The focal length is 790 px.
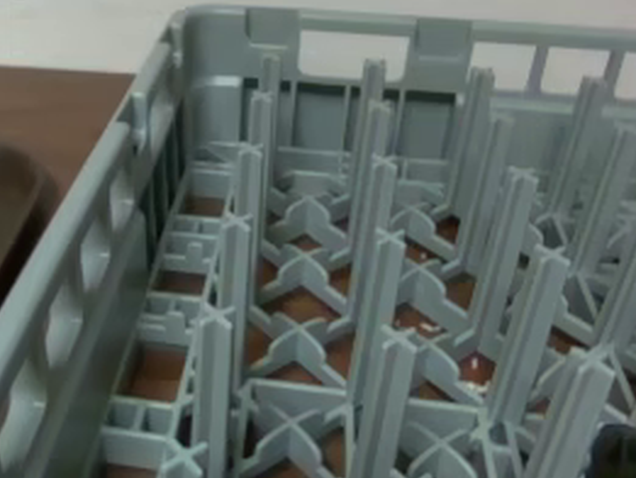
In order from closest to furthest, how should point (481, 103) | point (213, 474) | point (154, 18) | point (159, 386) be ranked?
point (213, 474) → point (159, 386) → point (481, 103) → point (154, 18)

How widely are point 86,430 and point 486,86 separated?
286 millimetres

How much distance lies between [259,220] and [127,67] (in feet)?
0.887

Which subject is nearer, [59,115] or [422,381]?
[422,381]

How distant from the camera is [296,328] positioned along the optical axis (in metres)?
0.342

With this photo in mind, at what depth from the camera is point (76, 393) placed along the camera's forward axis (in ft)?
0.844

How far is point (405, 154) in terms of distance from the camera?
0.486 meters

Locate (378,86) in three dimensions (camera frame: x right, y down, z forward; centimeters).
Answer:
(3.1, -8.3, 44.0)

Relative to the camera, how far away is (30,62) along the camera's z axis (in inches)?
23.28

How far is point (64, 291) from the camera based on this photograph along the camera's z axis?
0.828 ft

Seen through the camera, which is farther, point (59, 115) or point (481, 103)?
point (59, 115)

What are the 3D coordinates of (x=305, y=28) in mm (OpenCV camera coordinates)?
(-8, -122, 460)

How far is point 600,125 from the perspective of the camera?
17.47 inches

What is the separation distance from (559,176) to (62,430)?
31.0 cm

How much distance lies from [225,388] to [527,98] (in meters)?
0.294

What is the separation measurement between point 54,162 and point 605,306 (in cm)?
31.4

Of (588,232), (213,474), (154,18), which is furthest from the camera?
(154,18)

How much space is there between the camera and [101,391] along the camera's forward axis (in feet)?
0.930

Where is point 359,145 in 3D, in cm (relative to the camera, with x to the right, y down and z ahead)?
(2.1, -5.2, 44.5)

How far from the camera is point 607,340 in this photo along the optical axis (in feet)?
1.206

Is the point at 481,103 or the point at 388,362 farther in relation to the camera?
the point at 481,103

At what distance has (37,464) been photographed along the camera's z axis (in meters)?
0.222

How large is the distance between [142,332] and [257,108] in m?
0.145
